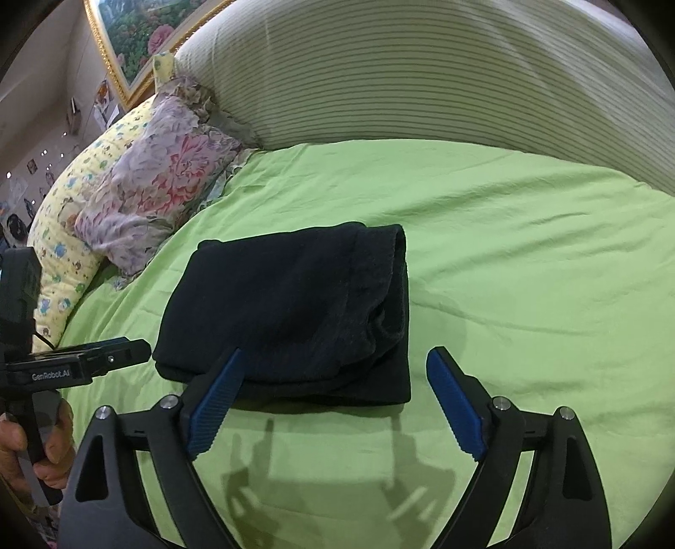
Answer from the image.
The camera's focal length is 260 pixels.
Query: Which sits further from the lens, the spot at (304, 202) or the spot at (242, 427)?
Result: the spot at (304, 202)
Query: distance from camera to the spot at (122, 232)? I need it in cm.
Result: ~38.3 cm
Query: What depth would a depth sensor at the camera report for the spot at (342, 412)? I need it in cm.
Result: ~19.3 cm
Query: Check whether the distance from the camera to the spot at (544, 304) exceeds 36 cm. Return a boolean.
Result: false
